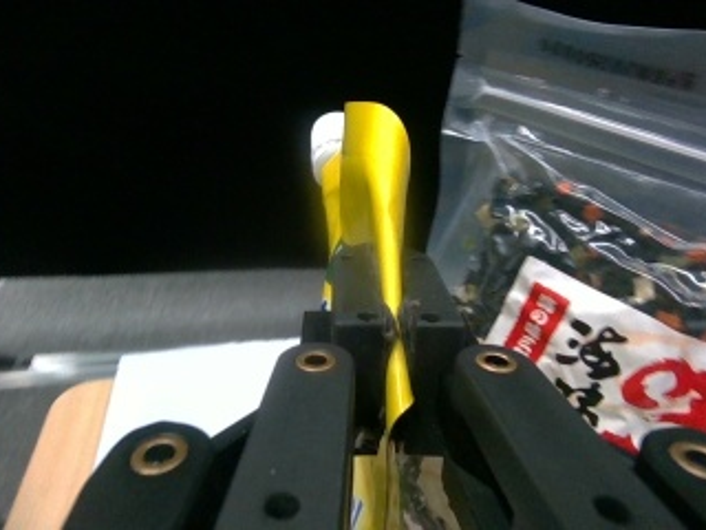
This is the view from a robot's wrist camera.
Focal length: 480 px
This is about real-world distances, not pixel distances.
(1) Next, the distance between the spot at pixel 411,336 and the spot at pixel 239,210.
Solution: approx. 44.4 inches
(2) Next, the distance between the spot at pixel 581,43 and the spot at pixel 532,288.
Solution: approx. 2.9 inches
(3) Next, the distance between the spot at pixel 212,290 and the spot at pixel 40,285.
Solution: approx. 20.9 inches
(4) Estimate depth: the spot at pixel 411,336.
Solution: approx. 3.1 inches
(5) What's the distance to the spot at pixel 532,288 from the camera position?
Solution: approx. 6.4 inches
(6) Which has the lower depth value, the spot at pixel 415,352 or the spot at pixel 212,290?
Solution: the spot at pixel 415,352
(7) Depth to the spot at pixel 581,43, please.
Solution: approx. 5.4 inches
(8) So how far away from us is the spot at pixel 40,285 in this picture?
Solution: approx. 56.1 inches
